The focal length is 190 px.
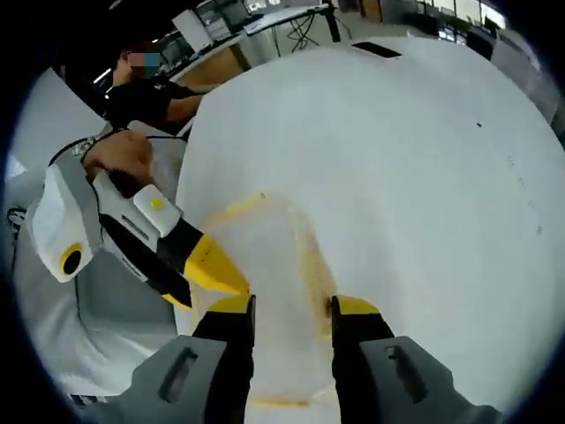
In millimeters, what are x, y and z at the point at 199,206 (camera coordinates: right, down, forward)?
(-150, -14, 286)

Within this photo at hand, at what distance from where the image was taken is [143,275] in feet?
0.403

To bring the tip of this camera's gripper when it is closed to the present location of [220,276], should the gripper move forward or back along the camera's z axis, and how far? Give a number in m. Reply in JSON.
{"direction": "back", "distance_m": 0.027}

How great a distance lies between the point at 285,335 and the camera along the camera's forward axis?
173mm

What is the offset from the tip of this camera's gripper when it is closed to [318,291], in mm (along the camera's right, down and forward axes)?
(18, 23, 53)

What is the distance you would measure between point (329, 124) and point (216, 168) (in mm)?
204

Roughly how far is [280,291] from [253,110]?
338 mm

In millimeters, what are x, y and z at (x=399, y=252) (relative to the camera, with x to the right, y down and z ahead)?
(113, 38, 166)

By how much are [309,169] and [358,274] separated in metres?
0.143

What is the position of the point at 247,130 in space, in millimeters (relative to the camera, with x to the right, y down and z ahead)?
(-78, -157, 317)

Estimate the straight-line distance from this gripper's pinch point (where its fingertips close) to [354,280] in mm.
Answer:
71

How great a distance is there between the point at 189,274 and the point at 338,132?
0.830 ft

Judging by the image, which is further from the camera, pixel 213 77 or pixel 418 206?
pixel 213 77

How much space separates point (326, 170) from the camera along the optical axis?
230 mm

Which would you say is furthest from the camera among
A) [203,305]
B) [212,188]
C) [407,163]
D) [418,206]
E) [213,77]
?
[213,77]

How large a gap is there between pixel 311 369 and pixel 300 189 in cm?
21.4

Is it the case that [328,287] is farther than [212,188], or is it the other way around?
[212,188]

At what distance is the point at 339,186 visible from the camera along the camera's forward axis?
0.707 feet

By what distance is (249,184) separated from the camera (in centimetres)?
26.3

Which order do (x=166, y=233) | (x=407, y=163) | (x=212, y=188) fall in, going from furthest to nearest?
(x=212, y=188), (x=407, y=163), (x=166, y=233)

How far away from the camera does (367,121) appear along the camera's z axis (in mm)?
238

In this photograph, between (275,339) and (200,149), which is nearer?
(275,339)

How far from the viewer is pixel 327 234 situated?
0.200 meters

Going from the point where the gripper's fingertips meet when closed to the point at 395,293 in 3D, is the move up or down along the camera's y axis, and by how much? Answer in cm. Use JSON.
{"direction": "down", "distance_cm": 2.3}

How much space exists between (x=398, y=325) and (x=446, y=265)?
80 mm

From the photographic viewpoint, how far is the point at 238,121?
13.46 inches

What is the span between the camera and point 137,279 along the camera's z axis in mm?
227
